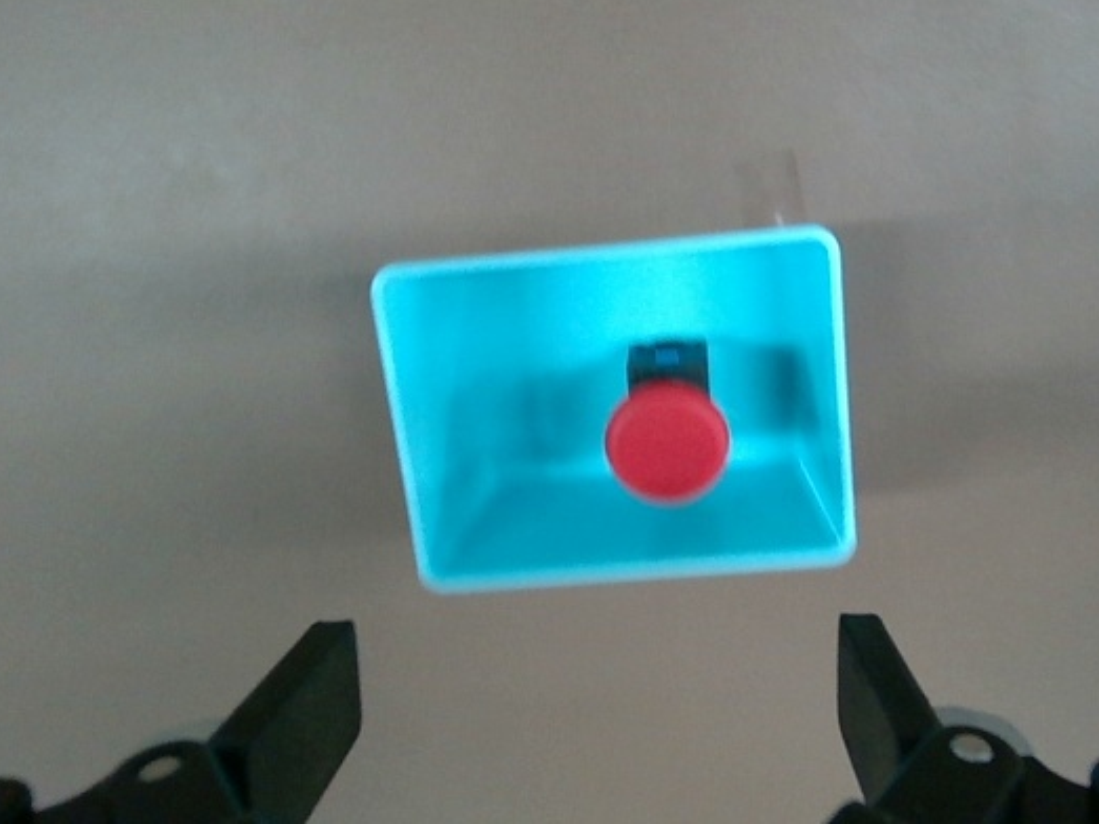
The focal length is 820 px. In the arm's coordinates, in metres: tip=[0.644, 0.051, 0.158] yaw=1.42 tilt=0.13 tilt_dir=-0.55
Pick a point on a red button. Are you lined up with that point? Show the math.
Red button: at (669, 436)
Where the gripper would land: (637, 457)
Gap right in the picture ≈ 0.010 m
Gap up in the picture ≈ 0.007 m
Picture right, in the arm's axes = (cos(yaw), sin(yaw)) = (cos(1.42), sin(1.42)) = (0.150, 0.989)
Picture up, in the arm's axes = (-sin(yaw), cos(yaw)) = (-0.989, 0.150)
Move = gap right × picture right + gap up × picture up = 0.010 × (0.150, 0.989) + 0.007 × (-0.989, 0.150) = (-0.005, 0.011) m
New position = tip + move = (0.644, 0.051) + (-0.005, 0.011) = (0.639, 0.062) m
Distance to move = √((-0.005)² + 0.011²) = 0.012 m
Lined up (within 0.02 m)? 0.012 < 0.02, so yes
